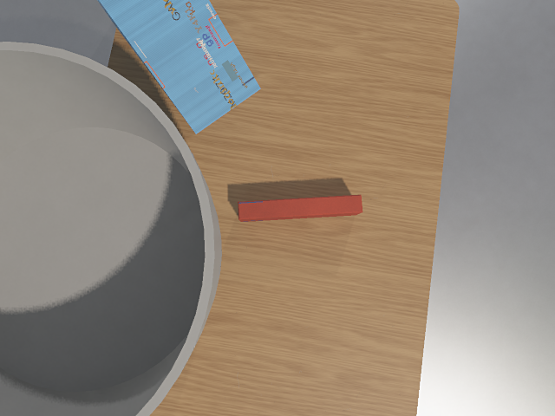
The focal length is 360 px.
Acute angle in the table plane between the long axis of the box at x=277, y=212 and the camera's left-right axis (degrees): 3 deg
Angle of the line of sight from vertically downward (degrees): 7 deg
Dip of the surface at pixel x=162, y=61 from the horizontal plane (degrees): 32 deg
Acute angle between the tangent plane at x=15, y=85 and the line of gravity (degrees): 5 deg
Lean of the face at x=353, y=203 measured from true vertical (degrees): 90 deg
